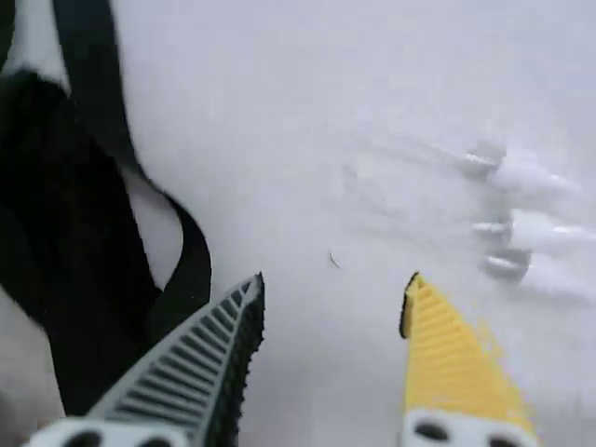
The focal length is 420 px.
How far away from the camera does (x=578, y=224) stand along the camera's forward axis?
0.747 feet

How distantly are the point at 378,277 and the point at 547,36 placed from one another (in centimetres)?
16.2

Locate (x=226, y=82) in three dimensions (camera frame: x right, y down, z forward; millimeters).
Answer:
(-47, -97, 283)

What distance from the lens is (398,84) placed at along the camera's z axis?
0.824 feet

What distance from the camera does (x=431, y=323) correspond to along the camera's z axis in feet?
0.350

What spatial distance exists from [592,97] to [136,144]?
0.934 ft

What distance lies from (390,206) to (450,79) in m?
0.080

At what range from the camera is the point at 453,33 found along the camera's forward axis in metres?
0.239

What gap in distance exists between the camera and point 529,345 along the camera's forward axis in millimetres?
243

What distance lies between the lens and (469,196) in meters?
0.245

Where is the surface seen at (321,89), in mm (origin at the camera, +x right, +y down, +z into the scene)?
(15, -86, 266)

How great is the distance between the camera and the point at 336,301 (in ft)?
0.902

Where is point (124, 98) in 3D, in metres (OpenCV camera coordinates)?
(-0.124, -0.092, 0.303)

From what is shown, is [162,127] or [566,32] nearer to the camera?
[566,32]

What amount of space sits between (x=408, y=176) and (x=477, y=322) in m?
0.096

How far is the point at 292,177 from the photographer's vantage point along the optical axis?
277 mm

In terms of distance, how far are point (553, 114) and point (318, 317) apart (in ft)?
0.593

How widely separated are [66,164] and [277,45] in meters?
0.167

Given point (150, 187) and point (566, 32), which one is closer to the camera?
point (566, 32)

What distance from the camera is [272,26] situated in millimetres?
271
